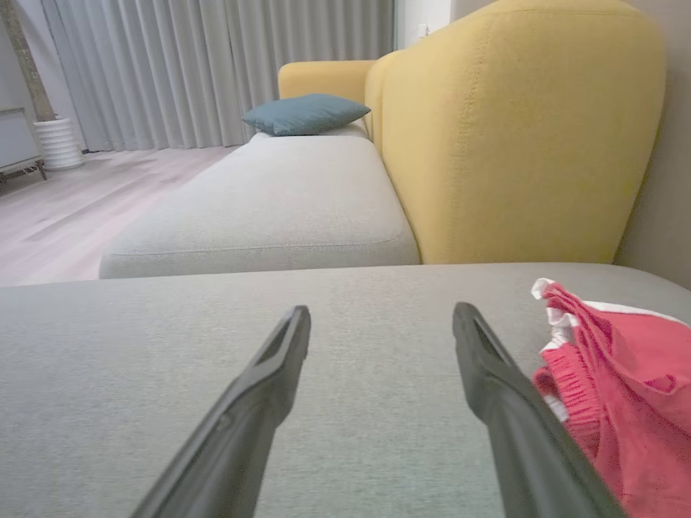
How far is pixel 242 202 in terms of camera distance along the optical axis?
71.1cm

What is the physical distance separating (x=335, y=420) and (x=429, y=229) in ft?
1.430

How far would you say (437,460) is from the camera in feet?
0.630

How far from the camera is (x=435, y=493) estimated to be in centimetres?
17.6

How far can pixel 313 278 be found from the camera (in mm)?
412

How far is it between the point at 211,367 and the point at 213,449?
23.0cm

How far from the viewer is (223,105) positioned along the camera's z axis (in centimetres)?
353.8

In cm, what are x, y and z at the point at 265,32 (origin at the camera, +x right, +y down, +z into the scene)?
(-68.6, -197.9, 328.6)

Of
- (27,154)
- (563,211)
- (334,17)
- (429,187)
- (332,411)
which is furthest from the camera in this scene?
(334,17)

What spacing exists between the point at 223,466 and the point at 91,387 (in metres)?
0.269

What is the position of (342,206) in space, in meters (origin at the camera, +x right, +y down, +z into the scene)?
(-0.005, -0.099, 0.690)

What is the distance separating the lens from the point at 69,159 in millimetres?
2988

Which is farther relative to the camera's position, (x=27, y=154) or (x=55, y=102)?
(x=55, y=102)

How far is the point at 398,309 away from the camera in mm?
332

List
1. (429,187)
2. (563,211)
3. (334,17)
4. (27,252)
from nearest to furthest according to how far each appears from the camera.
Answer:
(563,211)
(429,187)
(27,252)
(334,17)

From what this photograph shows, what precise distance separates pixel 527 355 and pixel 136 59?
411.5 centimetres

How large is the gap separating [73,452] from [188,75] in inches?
151.96

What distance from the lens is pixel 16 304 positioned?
15.82 inches

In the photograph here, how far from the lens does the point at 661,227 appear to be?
467 mm

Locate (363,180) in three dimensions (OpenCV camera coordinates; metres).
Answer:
(0.045, -0.191, 0.880)

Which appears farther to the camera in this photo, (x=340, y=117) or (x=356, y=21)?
(x=356, y=21)

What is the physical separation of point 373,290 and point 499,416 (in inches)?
11.89

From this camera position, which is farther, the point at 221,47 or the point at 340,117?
the point at 221,47
